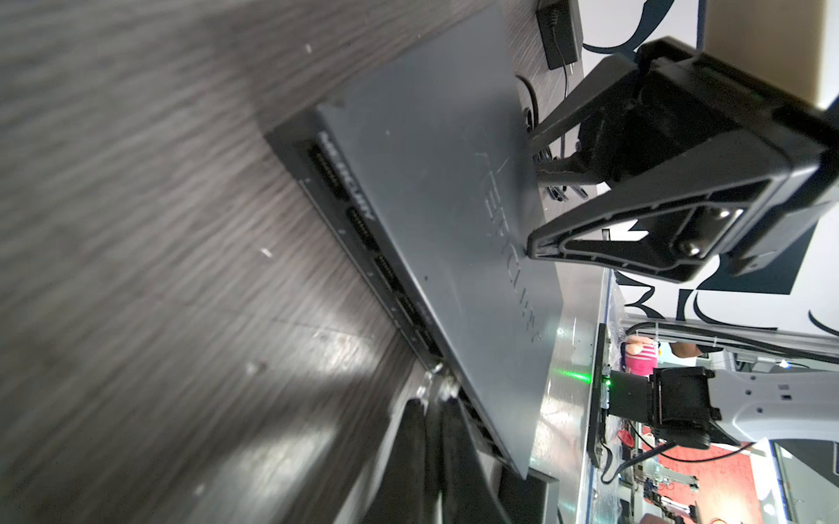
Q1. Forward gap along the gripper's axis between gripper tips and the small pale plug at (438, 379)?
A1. 0.6 centimeters ahead.

